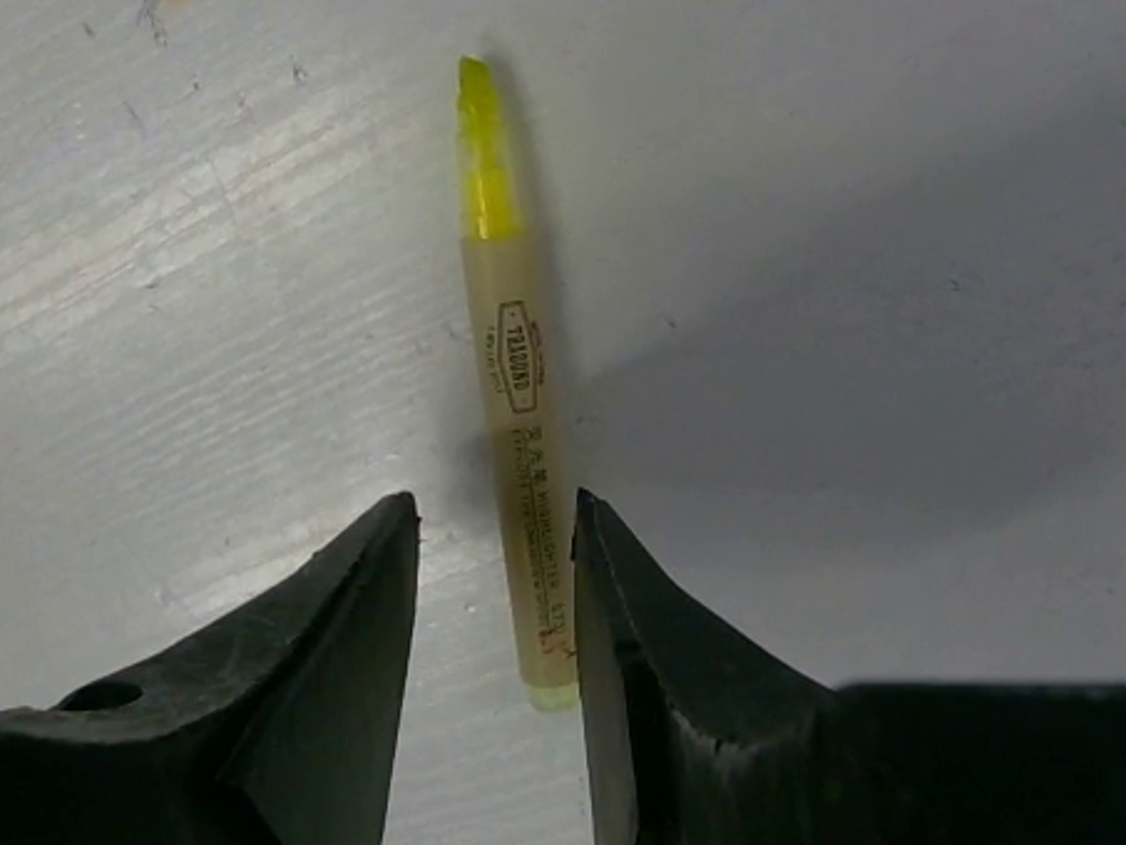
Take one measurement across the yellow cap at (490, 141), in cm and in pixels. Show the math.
Physical span ≈ 2.5 cm
Opposite edges: (487, 67), (495, 241)
Apparent span = √((495 − 487)² + (241 − 67)²) = 174 px
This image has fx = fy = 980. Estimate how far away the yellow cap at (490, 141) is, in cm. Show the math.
Depth = focal length × physical span ÷ apparent span = 980 × 2.5 ÷ 174 = 14.1 cm
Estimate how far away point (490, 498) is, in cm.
16.5
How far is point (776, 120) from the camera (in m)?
0.14
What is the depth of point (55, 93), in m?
0.15
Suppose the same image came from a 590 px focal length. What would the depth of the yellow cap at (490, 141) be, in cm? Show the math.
Depth = focal length × physical span ÷ apparent span = 590 × 2.5 ÷ 174 = 8.5 cm
